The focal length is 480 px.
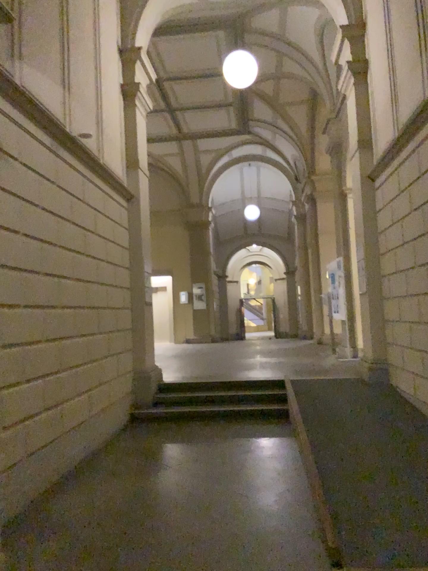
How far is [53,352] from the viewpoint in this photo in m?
4.03

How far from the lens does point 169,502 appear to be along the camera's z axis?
3.36 m

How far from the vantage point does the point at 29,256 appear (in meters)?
3.67

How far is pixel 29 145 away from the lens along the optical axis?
374cm

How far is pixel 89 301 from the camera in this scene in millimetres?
4883

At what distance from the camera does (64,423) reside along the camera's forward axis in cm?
418

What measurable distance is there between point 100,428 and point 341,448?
249cm

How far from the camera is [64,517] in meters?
3.17

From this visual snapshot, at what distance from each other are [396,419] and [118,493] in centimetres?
259

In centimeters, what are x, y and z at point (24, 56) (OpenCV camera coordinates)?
(-155, -183, 391)

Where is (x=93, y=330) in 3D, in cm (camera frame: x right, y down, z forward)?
(-125, 53, 499)

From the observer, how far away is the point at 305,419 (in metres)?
4.75

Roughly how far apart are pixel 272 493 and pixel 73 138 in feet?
12.1

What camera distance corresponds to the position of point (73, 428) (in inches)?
172

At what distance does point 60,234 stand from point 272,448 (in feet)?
9.08

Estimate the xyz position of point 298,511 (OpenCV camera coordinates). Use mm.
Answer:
(565, 1525, 3139)

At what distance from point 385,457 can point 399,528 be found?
1.00 meters
